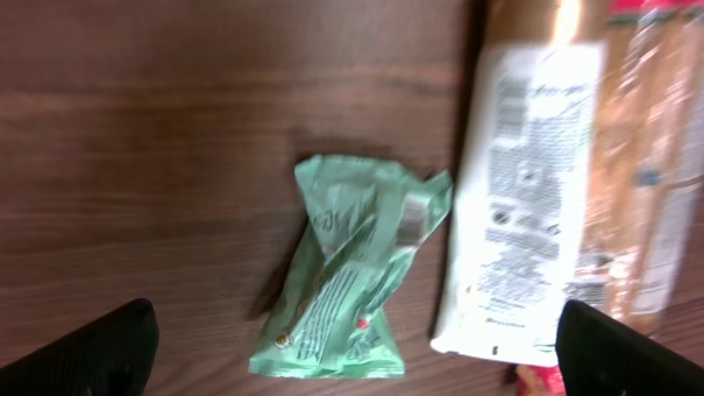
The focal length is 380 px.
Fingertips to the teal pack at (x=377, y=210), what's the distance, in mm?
About 91 mm straight-line.

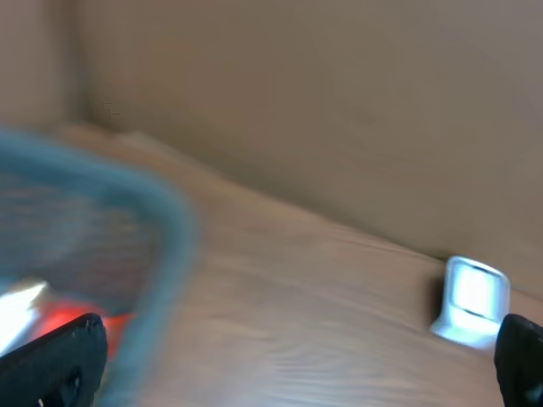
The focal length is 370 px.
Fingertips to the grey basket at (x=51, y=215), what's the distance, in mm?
About 339 mm straight-line.

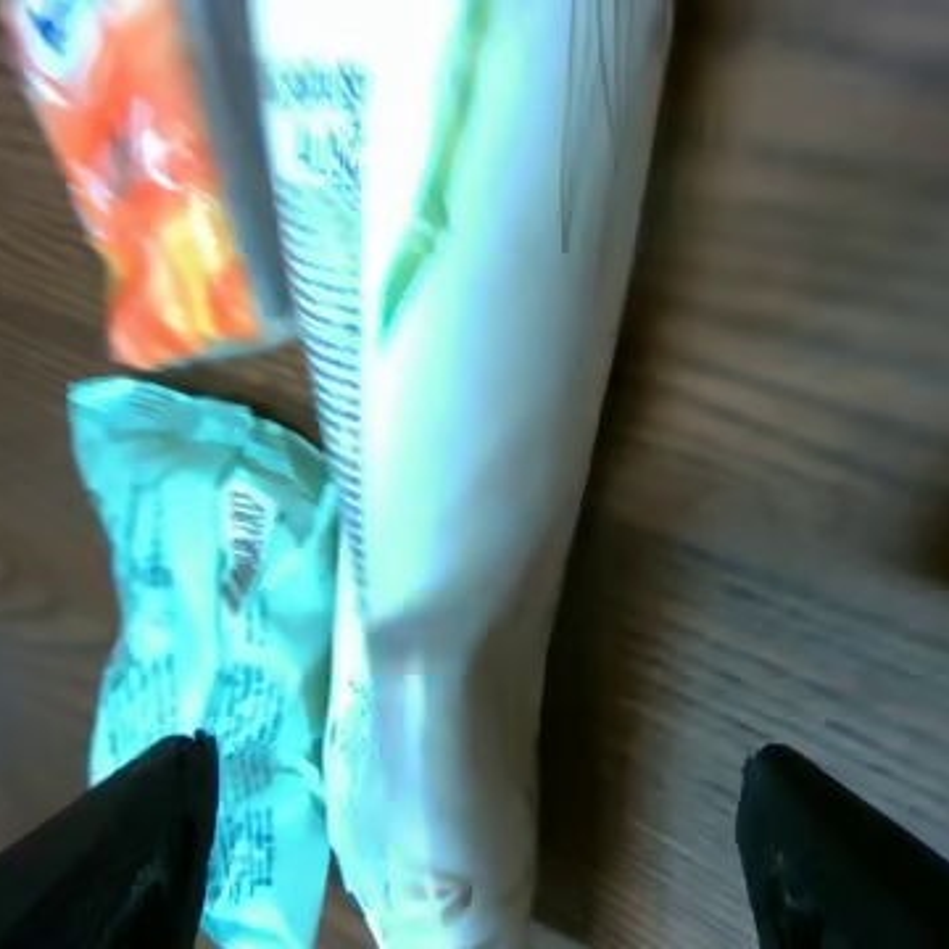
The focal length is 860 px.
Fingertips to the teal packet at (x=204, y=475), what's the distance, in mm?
About 102 mm straight-line.

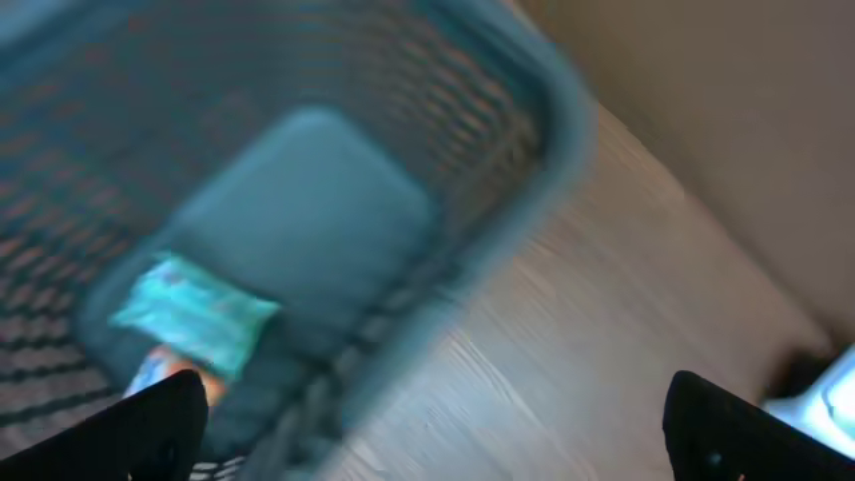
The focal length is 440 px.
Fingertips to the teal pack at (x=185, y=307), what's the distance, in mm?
About 404 mm straight-line.

